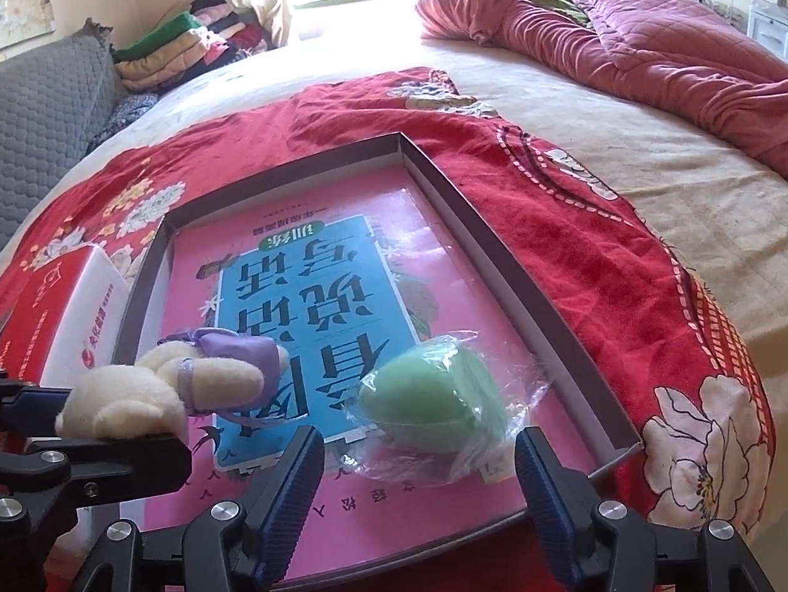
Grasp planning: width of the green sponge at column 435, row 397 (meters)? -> The green sponge at column 435, row 397: about 0.045 meters.
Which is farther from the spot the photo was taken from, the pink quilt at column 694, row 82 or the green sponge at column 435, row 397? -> The pink quilt is the more distant one.
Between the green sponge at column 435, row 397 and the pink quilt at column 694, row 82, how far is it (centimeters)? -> It comes to 54.9 centimeters.
